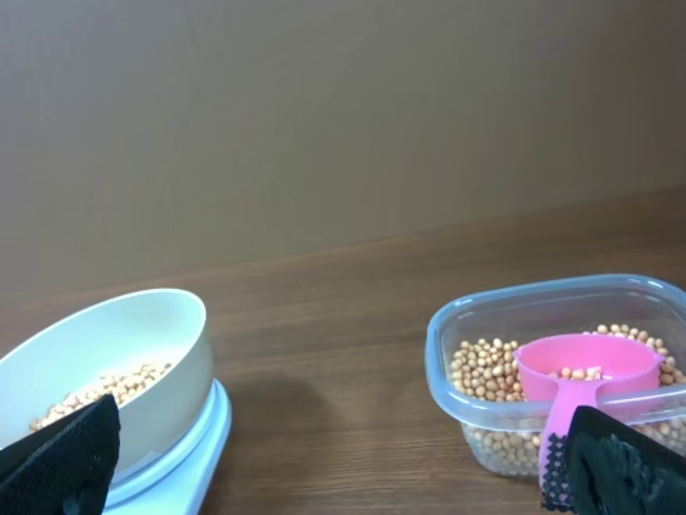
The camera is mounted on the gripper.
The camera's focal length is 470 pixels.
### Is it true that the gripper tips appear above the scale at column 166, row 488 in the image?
Yes.

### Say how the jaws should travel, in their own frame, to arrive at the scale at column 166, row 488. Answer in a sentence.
In the end effector's own frame, reaching the scale at column 166, row 488 takes a move of 4.6 inches to the left, 7.6 inches down and 5.5 inches forward.

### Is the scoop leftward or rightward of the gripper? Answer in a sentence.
For alignment with the scoop, the direction of travel is right.

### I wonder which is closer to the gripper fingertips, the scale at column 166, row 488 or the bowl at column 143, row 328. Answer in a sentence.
If you compare the scale and the bowl at column 143, row 328, the one nearest the gripper jaws is the scale.

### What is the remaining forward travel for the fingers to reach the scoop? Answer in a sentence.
The along-axis distance from the fingertips to the scoop works out to 6.9 inches.

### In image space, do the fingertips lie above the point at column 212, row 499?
Yes.

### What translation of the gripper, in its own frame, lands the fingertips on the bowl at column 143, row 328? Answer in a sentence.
In the end effector's frame, the offset from the fingertips to the bowl at column 143, row 328 is 6.9 inches to the left, 5.9 inches down and 10.3 inches forward.

